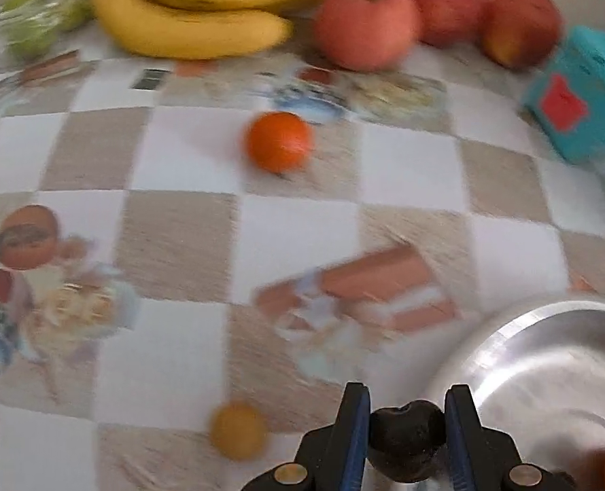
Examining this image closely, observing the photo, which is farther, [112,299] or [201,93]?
[201,93]

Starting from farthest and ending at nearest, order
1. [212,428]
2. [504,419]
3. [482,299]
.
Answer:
1. [482,299]
2. [504,419]
3. [212,428]

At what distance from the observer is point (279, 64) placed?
283 mm

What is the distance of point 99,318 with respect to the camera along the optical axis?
7.68 inches

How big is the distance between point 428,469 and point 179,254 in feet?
0.517

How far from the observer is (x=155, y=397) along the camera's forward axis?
181 millimetres

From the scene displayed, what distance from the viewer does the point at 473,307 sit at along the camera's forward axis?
0.211 metres

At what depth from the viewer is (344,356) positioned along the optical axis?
0.196m

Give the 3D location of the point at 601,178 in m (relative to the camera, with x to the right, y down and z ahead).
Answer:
(0.236, -0.061, 0.272)

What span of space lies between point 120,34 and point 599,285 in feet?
1.252

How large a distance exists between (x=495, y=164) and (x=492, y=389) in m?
0.153

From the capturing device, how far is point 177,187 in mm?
229

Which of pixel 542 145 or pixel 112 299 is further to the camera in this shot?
pixel 542 145

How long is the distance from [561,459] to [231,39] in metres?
0.334

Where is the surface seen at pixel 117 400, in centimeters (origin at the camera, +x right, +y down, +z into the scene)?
(-9.3, 7.0, 17.9)

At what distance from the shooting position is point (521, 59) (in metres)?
0.299

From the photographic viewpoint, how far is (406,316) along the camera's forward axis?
0.207m

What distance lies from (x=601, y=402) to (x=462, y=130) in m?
0.205

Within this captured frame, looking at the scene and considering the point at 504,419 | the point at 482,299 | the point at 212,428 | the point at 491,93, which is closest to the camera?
the point at 212,428

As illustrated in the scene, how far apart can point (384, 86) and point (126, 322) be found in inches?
8.88

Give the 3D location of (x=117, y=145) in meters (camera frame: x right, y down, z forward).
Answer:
(-0.118, -0.063, 0.239)

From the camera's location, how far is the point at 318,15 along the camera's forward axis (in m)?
0.262
